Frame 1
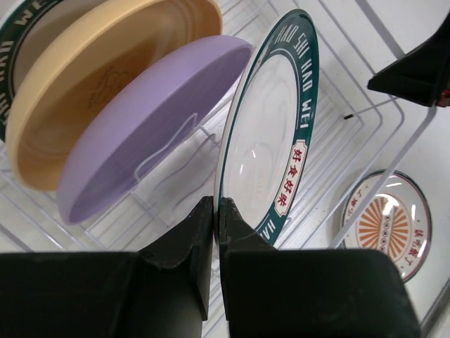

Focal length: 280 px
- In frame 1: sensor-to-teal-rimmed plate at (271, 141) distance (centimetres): 20.0
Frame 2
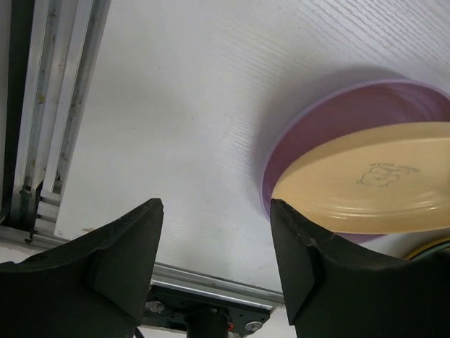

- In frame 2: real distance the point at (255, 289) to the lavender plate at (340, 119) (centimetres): 28.5
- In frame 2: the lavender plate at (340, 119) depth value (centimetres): 25.1
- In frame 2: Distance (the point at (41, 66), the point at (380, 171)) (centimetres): 32.9
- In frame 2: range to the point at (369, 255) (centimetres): 7.3
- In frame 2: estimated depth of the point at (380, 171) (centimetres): 27.7
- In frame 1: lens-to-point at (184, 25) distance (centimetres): 21.2
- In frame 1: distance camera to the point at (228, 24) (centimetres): 37.2
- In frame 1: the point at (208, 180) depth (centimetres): 35.0
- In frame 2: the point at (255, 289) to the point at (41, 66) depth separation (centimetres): 17.1
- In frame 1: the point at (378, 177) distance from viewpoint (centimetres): 42.7
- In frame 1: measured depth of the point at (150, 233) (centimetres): 32.5
